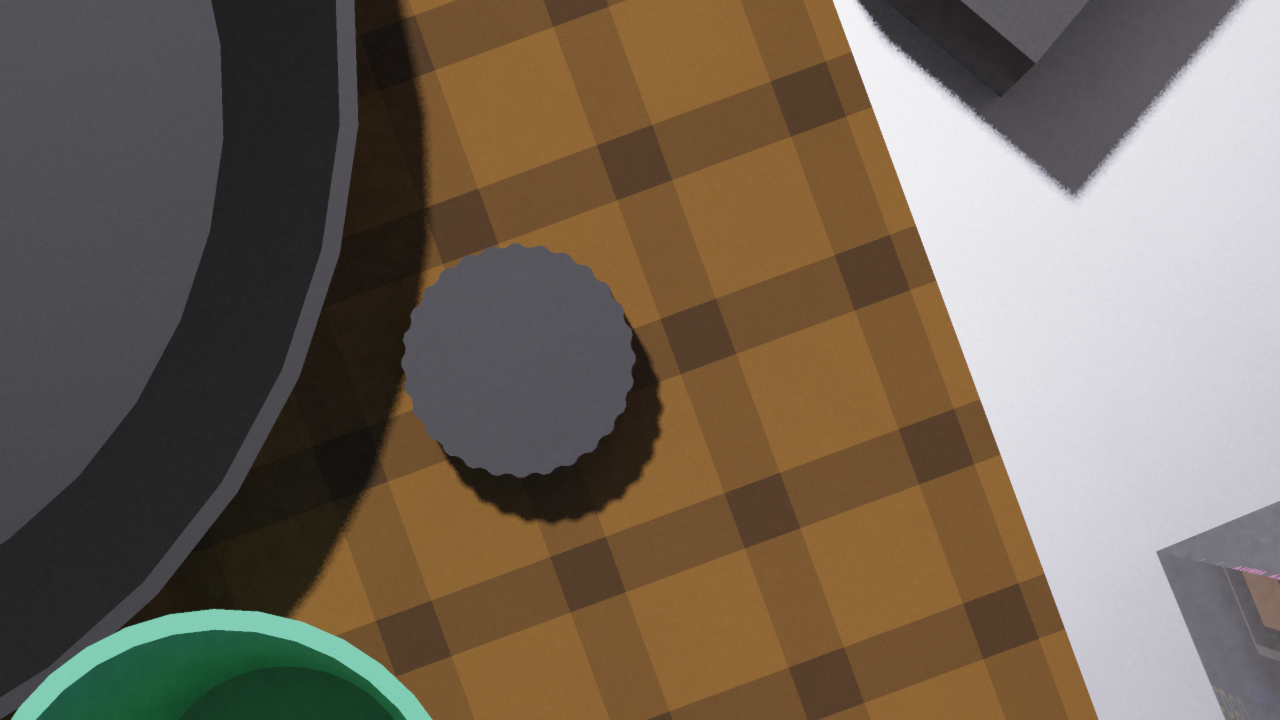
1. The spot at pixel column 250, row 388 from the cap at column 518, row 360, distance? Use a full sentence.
The segment joining the spot at pixel column 250, row 388 and the cap at column 518, row 360 has a length of 1.8 inches.
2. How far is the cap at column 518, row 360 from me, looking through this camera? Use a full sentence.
The cap at column 518, row 360 is at a depth of 22.1 inches.
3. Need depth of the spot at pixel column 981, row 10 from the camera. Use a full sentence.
From where the picture was taken, the spot at pixel column 981, row 10 is about 20.9 inches away.
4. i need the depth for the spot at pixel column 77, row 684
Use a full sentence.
The spot at pixel column 77, row 684 has a depth from the camera of 19.5 inches.
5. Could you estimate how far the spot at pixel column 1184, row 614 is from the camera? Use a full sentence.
The range from the camera to the spot at pixel column 1184, row 614 is 22.8 inches.
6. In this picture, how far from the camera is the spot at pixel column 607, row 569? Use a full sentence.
Along the camera's viewing axis, the spot at pixel column 607, row 569 is 22.9 inches out.
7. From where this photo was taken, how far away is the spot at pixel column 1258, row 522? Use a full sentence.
The camera sees the spot at pixel column 1258, row 522 at a depth of 22.0 inches.
